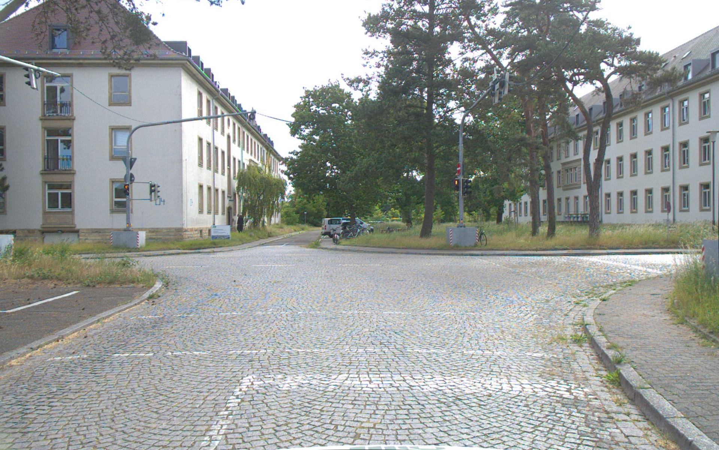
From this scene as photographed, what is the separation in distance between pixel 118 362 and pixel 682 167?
5420 cm

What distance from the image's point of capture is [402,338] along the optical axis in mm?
7850

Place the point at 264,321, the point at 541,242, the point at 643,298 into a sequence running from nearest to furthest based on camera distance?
the point at 264,321
the point at 643,298
the point at 541,242

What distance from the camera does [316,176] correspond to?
50.4m

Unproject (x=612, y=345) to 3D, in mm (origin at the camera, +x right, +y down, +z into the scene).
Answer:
(2866, 1373, 7025)

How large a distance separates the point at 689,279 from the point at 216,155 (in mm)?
47928

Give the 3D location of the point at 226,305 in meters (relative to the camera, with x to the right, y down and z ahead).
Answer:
(-2.54, 1.46, 11.05)

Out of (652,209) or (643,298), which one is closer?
(643,298)

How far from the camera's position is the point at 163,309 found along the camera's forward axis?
10.8m

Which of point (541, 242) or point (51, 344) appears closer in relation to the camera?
point (51, 344)

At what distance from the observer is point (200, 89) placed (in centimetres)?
4684

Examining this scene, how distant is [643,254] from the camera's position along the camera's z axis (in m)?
25.8

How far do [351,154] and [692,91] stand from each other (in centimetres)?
2871

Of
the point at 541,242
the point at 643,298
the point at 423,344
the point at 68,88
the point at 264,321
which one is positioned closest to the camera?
the point at 423,344

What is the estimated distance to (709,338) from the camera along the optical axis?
7.40 metres

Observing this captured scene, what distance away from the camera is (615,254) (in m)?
27.2

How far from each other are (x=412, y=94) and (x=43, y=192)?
25747 millimetres

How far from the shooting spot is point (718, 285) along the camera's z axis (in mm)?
8929

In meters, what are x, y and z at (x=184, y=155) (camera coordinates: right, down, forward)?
(-12.56, -4.32, 41.88)

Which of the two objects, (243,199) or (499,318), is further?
(243,199)

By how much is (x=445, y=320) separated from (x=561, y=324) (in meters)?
1.77

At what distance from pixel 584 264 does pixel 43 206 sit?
3595 cm

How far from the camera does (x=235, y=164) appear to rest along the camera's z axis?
62.3m
